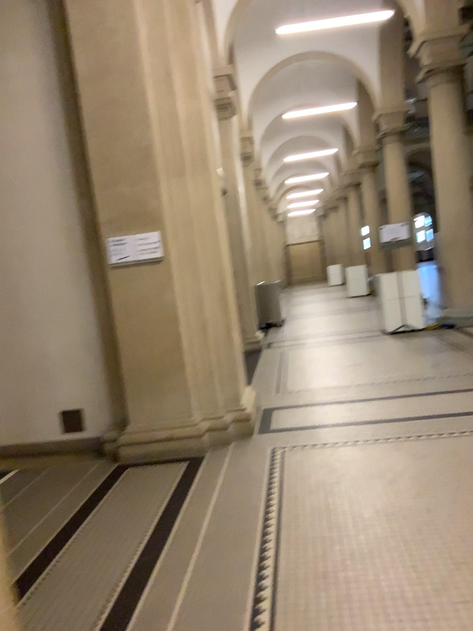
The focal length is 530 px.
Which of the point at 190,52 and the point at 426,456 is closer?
the point at 426,456

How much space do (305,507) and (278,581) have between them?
71cm

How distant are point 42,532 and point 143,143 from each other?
113 inches

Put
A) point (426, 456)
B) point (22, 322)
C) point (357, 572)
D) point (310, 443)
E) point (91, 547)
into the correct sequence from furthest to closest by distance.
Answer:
point (22, 322) > point (310, 443) > point (426, 456) > point (91, 547) > point (357, 572)

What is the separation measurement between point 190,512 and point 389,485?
123cm

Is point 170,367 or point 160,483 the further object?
point 170,367

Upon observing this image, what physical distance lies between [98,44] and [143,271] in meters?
1.77

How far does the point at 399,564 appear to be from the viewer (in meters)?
2.39

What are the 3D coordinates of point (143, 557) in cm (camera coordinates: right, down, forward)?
(-49, 127, 275)

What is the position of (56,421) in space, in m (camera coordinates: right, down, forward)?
(-1.62, 0.97, 4.72)

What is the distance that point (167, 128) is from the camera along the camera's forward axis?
428 cm

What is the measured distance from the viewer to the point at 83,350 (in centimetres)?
463

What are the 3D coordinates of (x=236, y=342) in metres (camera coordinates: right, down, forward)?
(-0.01, 0.27, 4.82)

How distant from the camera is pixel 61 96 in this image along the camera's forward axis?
439cm

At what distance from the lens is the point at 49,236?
4562 mm

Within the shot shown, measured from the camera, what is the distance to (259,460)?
392 centimetres

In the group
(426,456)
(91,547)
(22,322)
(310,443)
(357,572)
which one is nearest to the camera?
(357,572)

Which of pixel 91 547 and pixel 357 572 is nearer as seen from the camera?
pixel 357 572

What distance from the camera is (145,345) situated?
425cm

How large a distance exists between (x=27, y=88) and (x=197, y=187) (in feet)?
5.42

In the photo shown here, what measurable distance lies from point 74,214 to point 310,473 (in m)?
2.87

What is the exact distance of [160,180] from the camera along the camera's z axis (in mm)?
4215

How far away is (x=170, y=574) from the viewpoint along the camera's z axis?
2.56 metres
